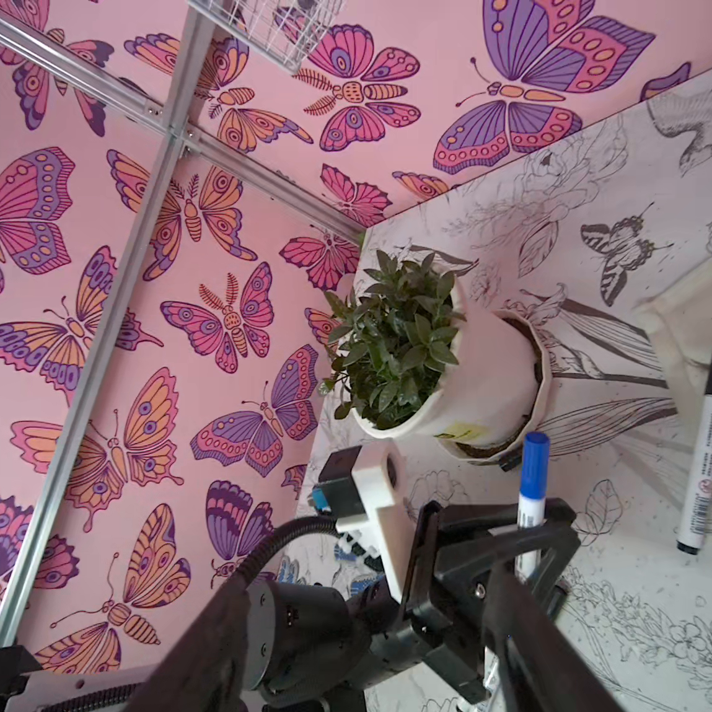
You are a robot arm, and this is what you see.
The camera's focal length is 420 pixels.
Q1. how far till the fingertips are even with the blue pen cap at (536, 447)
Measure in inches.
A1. Around 5.0 inches forward.

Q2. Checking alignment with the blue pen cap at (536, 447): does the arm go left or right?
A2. Hmm, right.

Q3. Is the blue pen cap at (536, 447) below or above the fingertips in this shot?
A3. In the shot, the blue pen cap at (536, 447) is above the fingertips.

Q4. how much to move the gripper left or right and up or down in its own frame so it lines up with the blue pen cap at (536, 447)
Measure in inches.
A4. You'd move 3.8 inches right and 2.3 inches down.

